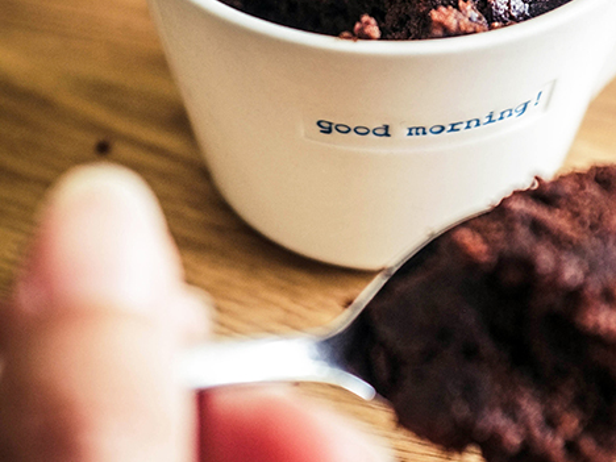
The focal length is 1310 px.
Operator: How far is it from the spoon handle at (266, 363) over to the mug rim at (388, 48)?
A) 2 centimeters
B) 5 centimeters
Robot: B
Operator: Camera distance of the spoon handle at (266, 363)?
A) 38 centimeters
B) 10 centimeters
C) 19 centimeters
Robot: C
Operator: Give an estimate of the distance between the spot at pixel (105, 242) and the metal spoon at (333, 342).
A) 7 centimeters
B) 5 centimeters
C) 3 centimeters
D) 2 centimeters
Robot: B
